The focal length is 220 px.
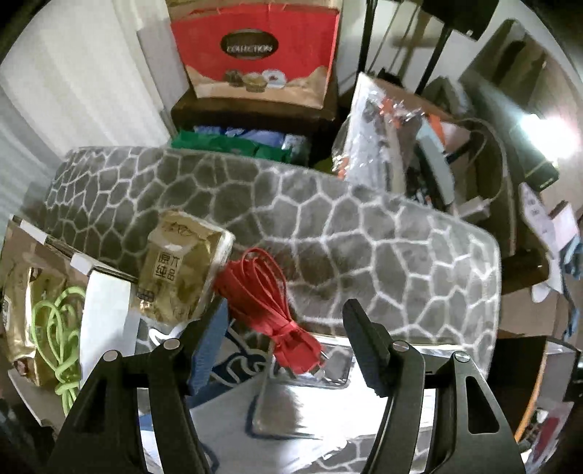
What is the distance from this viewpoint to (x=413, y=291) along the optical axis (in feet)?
0.489

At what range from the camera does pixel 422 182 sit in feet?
1.258

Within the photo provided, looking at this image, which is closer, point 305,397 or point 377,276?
point 305,397

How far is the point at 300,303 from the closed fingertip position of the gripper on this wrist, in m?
0.020

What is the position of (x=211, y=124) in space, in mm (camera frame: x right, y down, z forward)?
(-197, -308, 508)

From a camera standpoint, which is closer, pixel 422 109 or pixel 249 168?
pixel 249 168

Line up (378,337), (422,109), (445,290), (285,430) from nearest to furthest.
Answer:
(378,337), (285,430), (445,290), (422,109)

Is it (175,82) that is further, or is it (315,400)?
(175,82)

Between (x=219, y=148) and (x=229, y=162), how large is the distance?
374 millimetres

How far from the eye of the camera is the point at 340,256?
15.6cm

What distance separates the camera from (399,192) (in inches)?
14.41

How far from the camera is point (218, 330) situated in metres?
0.096

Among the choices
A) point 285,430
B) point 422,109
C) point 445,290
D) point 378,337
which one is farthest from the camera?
point 422,109

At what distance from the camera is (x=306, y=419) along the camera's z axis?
121 mm

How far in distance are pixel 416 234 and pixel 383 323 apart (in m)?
0.077

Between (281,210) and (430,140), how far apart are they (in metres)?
0.397

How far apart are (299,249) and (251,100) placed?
0.462 metres

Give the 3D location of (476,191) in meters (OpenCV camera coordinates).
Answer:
(0.451, -0.119, 0.382)

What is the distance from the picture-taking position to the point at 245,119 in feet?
1.579

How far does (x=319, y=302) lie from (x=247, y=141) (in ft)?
1.546

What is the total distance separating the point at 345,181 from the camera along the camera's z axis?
0.569 feet

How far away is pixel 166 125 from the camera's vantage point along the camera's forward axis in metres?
0.458

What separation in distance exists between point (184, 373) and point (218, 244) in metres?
0.087

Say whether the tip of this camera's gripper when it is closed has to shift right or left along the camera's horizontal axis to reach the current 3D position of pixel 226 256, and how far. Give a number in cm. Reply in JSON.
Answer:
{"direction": "left", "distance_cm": 4.1}

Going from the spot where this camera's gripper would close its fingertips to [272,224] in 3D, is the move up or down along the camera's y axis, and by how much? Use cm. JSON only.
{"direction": "up", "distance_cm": 4.9}

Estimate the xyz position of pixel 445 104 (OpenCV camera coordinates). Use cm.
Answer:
(54.3, -46.7, 51.1)

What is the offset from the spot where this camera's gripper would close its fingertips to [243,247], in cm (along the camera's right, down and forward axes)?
(-3.1, -3.3, 2.8)
